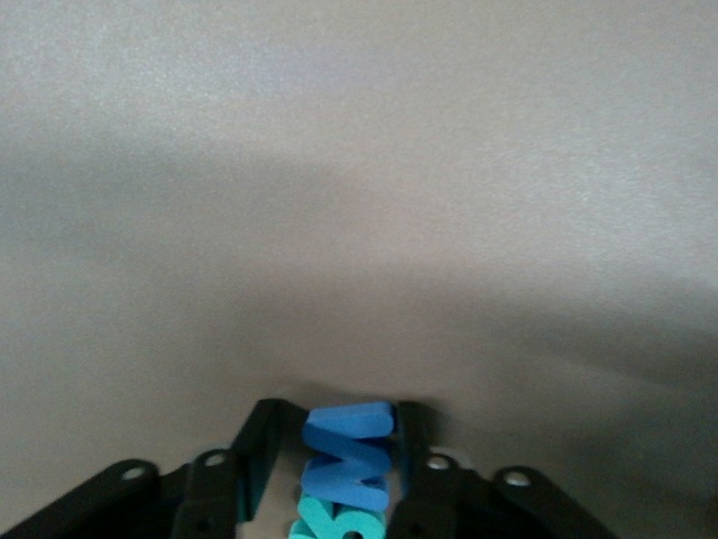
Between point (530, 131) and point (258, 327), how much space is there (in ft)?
0.35

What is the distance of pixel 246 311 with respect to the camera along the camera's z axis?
0.15 metres

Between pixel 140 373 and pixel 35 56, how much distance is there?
107 mm

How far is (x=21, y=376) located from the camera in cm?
15.5

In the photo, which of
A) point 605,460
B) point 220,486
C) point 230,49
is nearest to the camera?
point 220,486

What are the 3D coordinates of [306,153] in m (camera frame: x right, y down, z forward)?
(-0.018, -0.038, 0.137)

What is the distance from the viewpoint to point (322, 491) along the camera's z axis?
149 mm

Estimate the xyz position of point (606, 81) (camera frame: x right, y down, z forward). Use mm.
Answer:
(73, -58, 130)

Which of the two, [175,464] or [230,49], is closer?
[230,49]

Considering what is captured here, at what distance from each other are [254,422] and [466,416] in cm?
7.2

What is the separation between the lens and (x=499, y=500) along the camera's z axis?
4.10 inches

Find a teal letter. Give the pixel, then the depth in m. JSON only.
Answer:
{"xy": [338, 523], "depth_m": 0.153}

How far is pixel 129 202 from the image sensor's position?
0.14 meters

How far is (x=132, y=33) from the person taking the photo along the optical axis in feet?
0.43

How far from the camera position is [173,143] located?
0.452 feet

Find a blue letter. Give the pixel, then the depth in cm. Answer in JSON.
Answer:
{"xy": [349, 450], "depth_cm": 14.5}

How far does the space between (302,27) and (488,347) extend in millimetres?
117

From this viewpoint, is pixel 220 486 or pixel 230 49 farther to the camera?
pixel 230 49

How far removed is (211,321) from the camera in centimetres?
14.9
